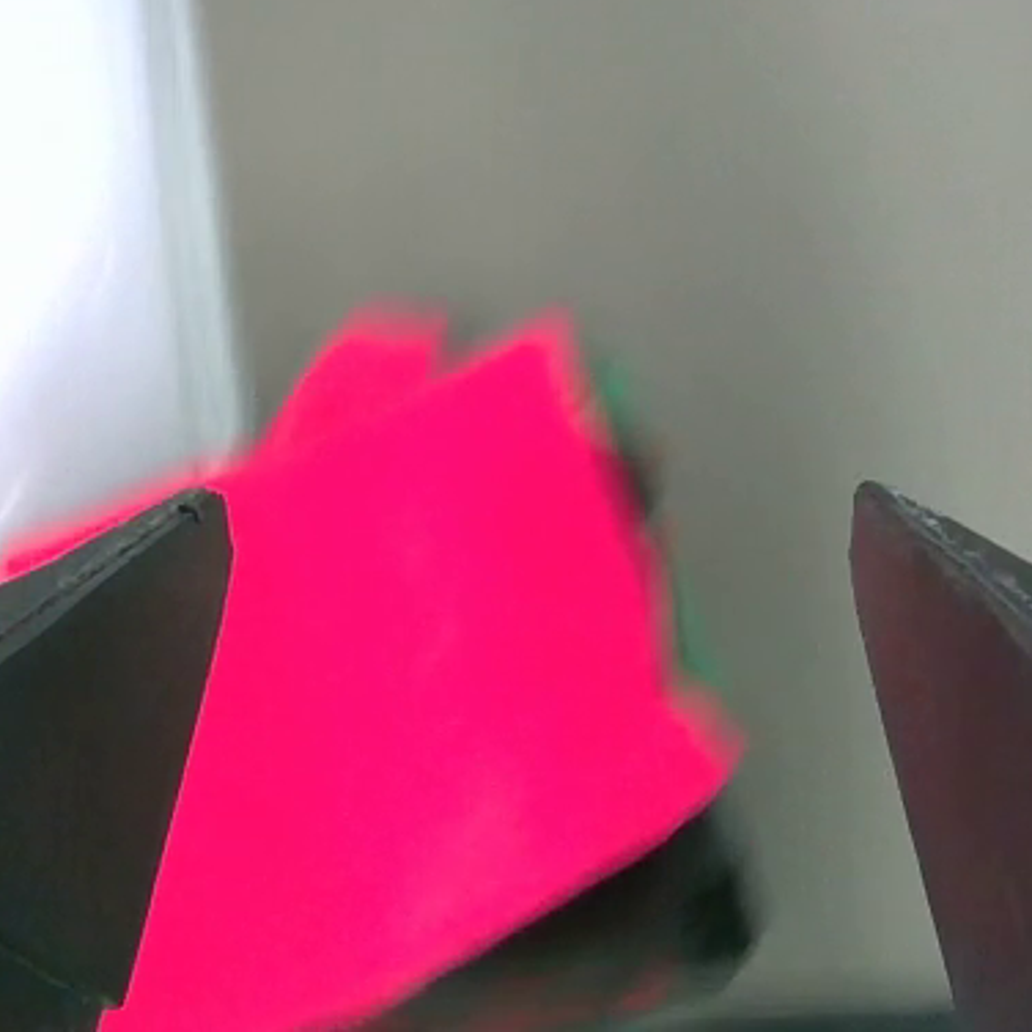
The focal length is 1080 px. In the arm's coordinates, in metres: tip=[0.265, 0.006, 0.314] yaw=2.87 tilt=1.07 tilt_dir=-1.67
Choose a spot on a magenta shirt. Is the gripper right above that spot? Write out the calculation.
Magenta shirt: at (432, 679)
Where the gripper would land: (771, 542)
Error right in the picture ≈ -0.097 m
Error up in the picture ≈ -0.046 m
Picture right, in the arm's axes = (cos(yaw), sin(yaw)) = (cos(2.87), sin(2.87)) = (-0.963, 0.268)
Picture up, in the arm's axes = (-sin(yaw), cos(yaw)) = (-0.268, -0.963)
Move = error right · picture right + error up · picture up = -0.097 · (-0.963, 0.268) + (-0.046) · (-0.268, -0.963) = (0.106, 0.018) m
Target = tip + move = (0.265, 0.006) + (0.106, 0.018) = (0.371, 0.024) m
Distance to move = √(0.106² + 0.018²) = 0.108 m
Lined up (within 0.02 m)? 0.108 ≥ 0.02, so no
